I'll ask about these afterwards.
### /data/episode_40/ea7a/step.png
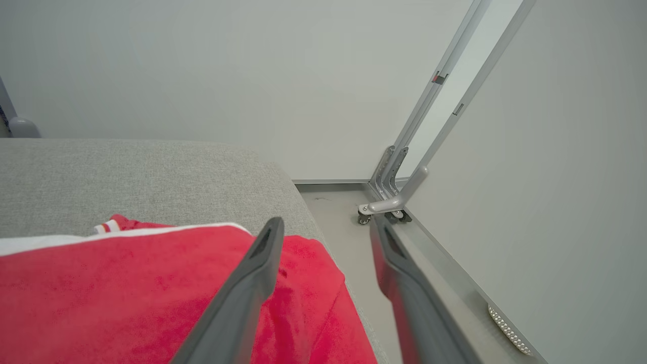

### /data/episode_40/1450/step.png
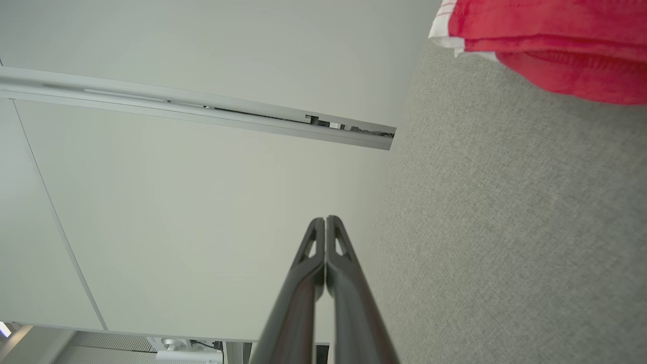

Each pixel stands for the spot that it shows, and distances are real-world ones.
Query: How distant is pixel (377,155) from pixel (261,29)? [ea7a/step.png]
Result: I'd say 0.519 metres.
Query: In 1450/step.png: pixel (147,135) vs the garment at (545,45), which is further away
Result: Pixel (147,135) is more distant.
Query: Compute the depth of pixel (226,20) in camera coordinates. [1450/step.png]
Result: Roughly 0.544 metres from the viewpoint.
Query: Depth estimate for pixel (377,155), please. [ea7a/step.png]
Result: It's about 0.869 metres away.
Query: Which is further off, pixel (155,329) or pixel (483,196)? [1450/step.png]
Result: It would be pixel (155,329).
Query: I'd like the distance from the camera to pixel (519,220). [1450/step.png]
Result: Its depth is about 0.149 metres.
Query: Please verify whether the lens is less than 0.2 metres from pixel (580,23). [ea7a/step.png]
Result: Nope.
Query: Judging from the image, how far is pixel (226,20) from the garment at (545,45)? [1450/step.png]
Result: It's about 0.640 metres.
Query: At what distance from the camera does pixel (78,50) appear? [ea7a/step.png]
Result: That's 0.424 metres.
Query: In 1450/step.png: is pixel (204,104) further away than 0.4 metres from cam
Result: Yep.
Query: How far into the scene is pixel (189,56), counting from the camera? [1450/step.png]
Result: Looks like 0.572 metres.
